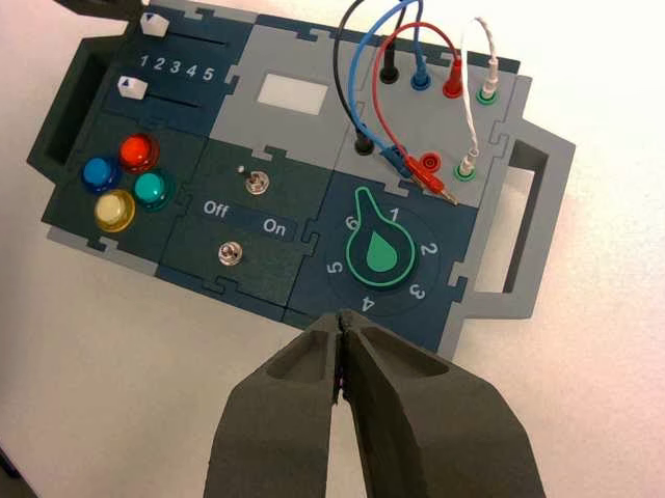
From the camera, how far is the twin slider at [127, 87]? Round it.
approx. 0.33 m
From the camera, how far is point [542, 54]? Round it.
approx. 0.40 m
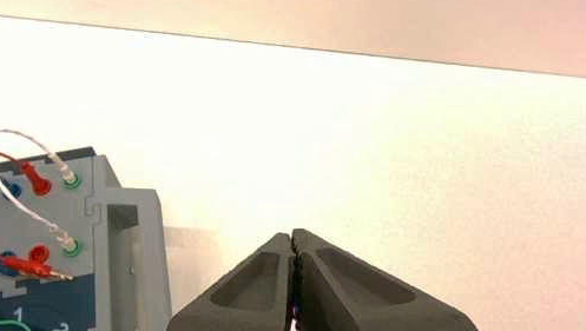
From the camera, how far is point [206, 279]? Round it.
approx. 0.42 m
From the camera, how far is point [583, 133]? Round it.
approx. 0.51 m
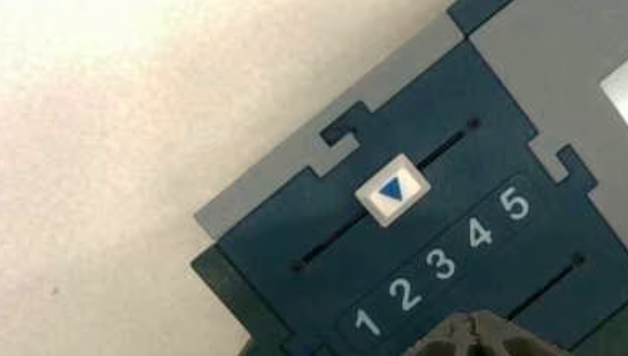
From the camera, how far is the top slider at [395, 192]? Round it.
approx. 0.22 m
From the camera, how far is point [42, 147]? Round it.
approx. 0.31 m
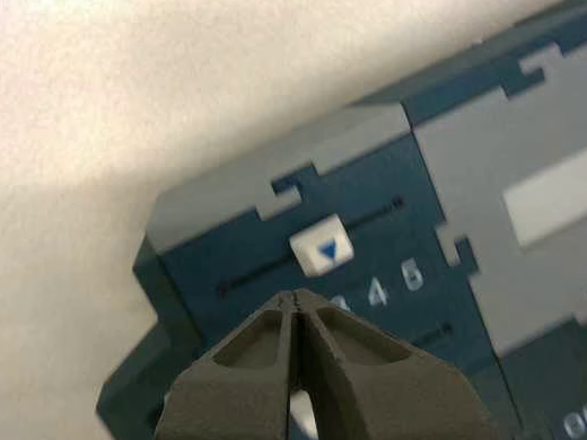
From the camera, how far is the top slider at [323, 245]? Round it.
approx. 0.18 m
From the camera, how far is point [210, 78]? Round it.
approx. 0.24 m
